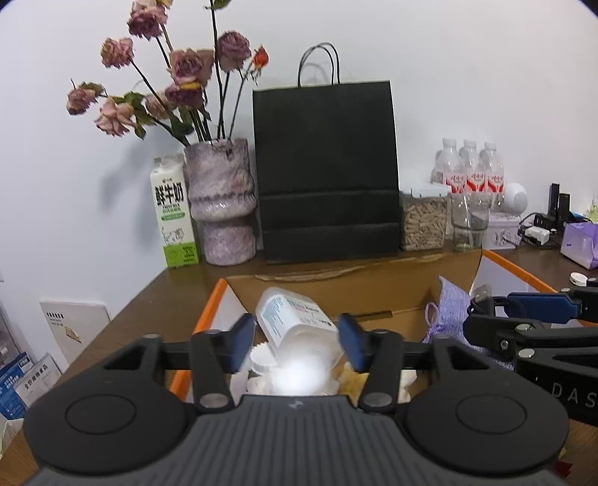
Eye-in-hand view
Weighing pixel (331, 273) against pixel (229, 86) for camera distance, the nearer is pixel (331, 273).
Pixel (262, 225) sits 52.4 cm from the camera.
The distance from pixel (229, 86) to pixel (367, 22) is 35.9 cm.
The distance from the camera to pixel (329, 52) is 50.9 cm.
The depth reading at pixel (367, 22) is 47.4 cm.
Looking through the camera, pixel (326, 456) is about 4.2 cm away.
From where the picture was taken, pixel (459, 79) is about 50.3 cm away.
